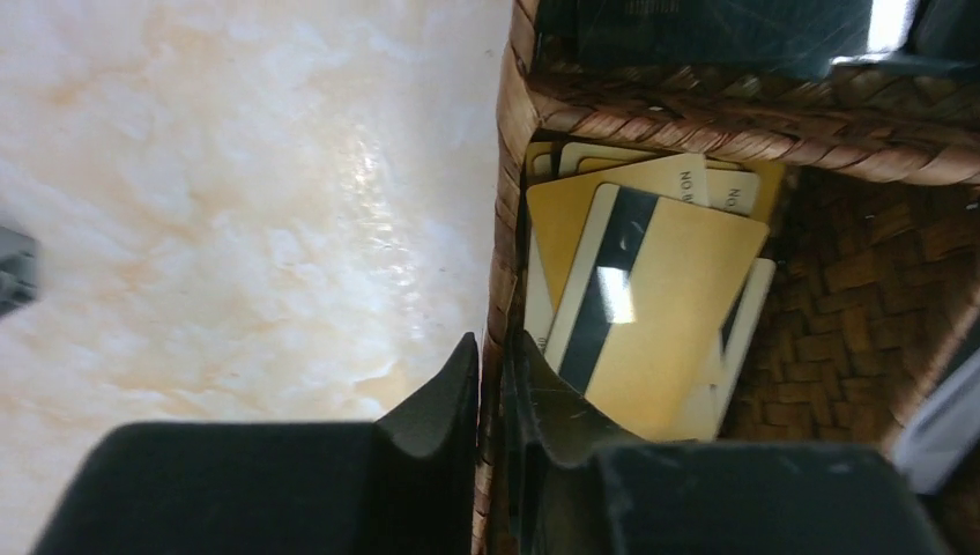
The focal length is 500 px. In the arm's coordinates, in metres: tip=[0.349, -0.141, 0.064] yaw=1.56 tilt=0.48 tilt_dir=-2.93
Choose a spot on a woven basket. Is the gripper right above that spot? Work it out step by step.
Woven basket: pixel (869, 312)
Going straight down, the gripper lands at: (498, 342)
Gap right in the picture ≈ 0.101 m
Gap up in the picture ≈ 0.016 m
Picture right, in the arm's axes = (cos(yaw), sin(yaw)) = (cos(1.56), sin(1.56)) = (0.011, 1.000)
Picture up, in the arm's axes = (-sin(yaw), cos(yaw)) = (-1.000, 0.011)
Move = gap right × picture right + gap up × picture up = 0.101 × (0.011, 1.000) + 0.016 × (-1.000, 0.011) = (-0.015, 0.101) m
Target = tip + move = (0.349, -0.141) + (-0.015, 0.101) = (0.334, -0.040) m
Distance to move = √((-0.015)² + 0.101²) = 0.102 m
Lined up (within 0.02 m)? 0.102 ≥ 0.02, so no
